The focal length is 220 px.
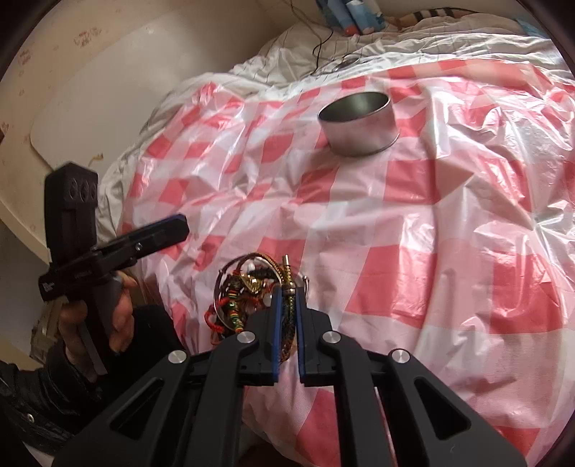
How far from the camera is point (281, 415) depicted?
0.118 meters

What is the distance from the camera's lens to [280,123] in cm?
40.8

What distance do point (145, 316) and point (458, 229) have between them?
0.340m

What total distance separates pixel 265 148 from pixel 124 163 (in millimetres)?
438

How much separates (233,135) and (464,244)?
0.501 metres

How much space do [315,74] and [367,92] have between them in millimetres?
535

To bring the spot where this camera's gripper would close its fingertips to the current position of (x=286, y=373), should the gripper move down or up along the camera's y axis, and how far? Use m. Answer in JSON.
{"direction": "down", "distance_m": 0.058}

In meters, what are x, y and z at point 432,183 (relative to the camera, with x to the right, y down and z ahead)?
(0.132, -0.053, 0.168)

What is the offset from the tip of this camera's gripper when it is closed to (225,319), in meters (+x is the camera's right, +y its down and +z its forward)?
(-0.048, 0.021, 0.022)

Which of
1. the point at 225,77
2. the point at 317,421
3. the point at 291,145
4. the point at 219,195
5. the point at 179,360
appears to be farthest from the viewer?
the point at 225,77

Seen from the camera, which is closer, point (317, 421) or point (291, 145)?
point (317, 421)

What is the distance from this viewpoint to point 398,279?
13.2 centimetres

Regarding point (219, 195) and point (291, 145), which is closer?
point (291, 145)

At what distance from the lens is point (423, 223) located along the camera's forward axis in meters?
0.150

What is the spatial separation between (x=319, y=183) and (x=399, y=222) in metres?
0.115

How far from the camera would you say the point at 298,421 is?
0.110 m

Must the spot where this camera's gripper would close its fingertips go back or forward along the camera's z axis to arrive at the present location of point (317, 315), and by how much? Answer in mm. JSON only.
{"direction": "back", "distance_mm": 34}

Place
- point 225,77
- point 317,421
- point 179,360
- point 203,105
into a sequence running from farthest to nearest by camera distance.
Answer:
point 225,77 > point 203,105 > point 317,421 > point 179,360

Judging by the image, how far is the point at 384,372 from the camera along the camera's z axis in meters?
0.064

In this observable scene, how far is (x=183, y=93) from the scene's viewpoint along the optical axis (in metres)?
0.468

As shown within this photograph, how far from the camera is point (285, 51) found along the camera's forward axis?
62.7 cm

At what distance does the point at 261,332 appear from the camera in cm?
8.5

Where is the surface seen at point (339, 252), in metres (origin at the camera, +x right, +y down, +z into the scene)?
(0.041, 0.010, 0.177)

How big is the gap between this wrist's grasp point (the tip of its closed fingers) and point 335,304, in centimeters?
3.8

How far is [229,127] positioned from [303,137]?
0.784 ft

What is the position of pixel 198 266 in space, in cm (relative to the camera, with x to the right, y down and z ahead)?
(-12.1, 3.3, 27.7)

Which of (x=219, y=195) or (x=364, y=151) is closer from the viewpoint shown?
(x=364, y=151)
